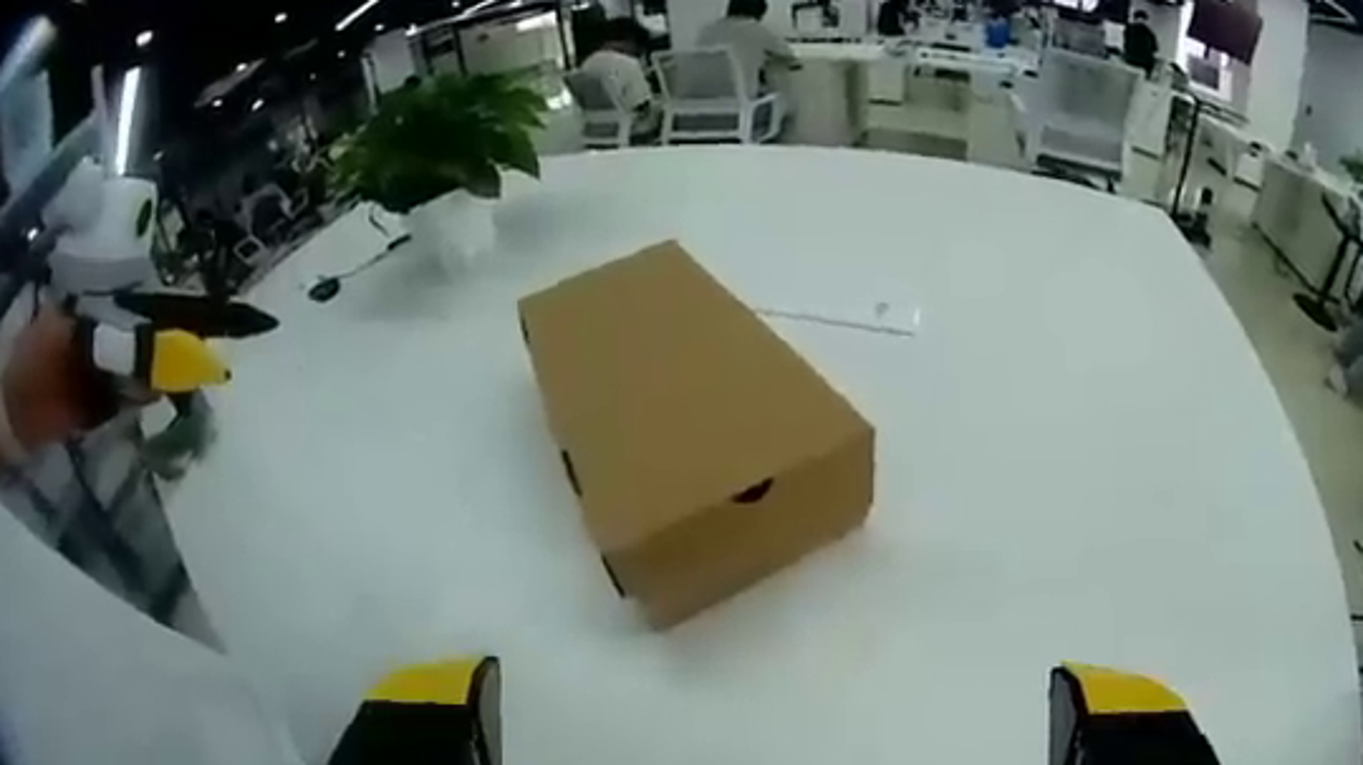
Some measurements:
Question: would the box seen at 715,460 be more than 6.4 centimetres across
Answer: yes

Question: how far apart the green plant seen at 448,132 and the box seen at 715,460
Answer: 67 centimetres

